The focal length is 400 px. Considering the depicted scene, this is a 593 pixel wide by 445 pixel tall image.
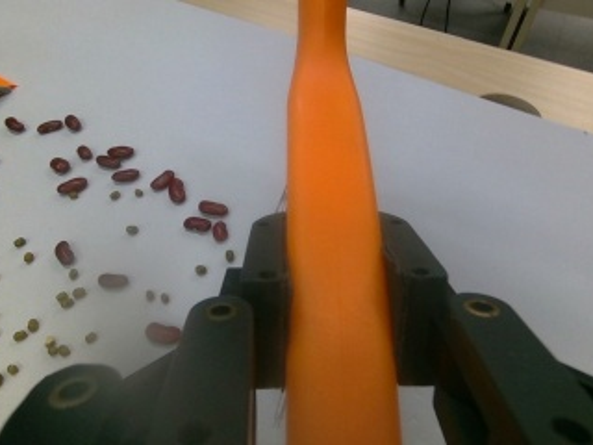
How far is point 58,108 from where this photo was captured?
0.903 feet

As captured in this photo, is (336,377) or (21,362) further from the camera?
(21,362)

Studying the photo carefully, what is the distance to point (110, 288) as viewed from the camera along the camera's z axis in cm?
19.1

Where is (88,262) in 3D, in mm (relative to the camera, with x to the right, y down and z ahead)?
(-105, 20, 200)

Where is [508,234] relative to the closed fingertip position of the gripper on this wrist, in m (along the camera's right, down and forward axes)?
(0.099, 0.000, 0.090)

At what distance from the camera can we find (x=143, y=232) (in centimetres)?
21.0

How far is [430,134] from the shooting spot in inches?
9.69

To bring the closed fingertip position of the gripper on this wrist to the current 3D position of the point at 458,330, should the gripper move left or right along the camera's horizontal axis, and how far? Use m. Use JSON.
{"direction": "right", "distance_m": 0.019}

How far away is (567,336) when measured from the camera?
0.171 m

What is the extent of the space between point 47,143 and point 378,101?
217 mm

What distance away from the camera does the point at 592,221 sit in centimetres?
20.5

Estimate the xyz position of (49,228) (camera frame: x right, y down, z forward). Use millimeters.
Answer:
(-133, 3, 214)

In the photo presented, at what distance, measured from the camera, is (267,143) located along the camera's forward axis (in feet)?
0.811

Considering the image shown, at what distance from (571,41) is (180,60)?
61.39 inches

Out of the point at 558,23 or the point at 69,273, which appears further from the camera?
the point at 558,23

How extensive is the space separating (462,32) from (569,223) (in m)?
1.456

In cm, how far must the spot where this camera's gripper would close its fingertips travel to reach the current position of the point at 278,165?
13.1

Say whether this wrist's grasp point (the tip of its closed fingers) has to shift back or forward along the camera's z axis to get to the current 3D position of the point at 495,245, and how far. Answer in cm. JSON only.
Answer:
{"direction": "forward", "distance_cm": 8.6}

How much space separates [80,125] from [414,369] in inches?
10.31

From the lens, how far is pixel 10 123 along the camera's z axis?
0.854 ft

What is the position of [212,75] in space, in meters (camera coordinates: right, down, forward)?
(-0.061, -0.107, 0.291)

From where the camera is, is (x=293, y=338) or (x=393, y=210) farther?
(x=393, y=210)

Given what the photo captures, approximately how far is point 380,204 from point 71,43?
290 mm

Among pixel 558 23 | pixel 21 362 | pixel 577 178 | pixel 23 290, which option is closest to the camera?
pixel 21 362

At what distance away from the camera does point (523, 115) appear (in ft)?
0.831

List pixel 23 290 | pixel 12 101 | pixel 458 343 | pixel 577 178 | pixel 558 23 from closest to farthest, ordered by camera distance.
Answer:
pixel 458 343
pixel 23 290
pixel 577 178
pixel 12 101
pixel 558 23

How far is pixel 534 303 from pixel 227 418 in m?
0.176
